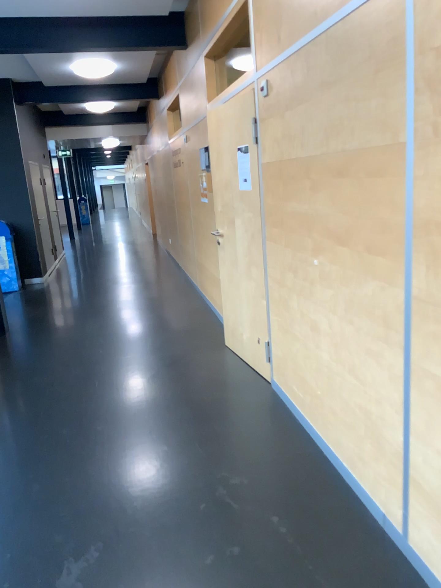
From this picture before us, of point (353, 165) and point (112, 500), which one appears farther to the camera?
point (112, 500)

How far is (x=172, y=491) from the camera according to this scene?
7.82 feet

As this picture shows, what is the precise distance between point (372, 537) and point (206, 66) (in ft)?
13.1

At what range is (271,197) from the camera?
3.01 m

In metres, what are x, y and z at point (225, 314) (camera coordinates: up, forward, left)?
(-0.24, 4.28, -0.05)

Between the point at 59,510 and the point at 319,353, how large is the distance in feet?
4.88

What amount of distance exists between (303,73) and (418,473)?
1.80 m

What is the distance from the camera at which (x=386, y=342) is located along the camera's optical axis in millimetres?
1836

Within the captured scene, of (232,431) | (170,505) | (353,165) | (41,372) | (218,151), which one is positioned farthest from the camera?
(41,372)

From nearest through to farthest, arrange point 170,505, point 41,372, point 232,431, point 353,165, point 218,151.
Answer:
point 353,165 < point 170,505 < point 232,431 < point 218,151 < point 41,372

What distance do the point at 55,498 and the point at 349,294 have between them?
174 centimetres

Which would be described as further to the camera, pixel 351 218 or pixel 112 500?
pixel 112 500

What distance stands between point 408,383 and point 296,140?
136cm

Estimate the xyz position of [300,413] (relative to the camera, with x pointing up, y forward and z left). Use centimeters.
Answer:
(-77, 296, -50)

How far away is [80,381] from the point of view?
12.5ft

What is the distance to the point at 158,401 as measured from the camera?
11.0 feet

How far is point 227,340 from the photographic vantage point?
432cm

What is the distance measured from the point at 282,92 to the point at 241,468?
6.56 ft

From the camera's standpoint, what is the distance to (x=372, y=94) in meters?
1.73

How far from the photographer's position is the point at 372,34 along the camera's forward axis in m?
1.68

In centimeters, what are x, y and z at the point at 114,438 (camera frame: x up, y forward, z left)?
(-91, 292, 63)

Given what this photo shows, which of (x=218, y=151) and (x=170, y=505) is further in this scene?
(x=218, y=151)

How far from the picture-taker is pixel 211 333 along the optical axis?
4758 millimetres
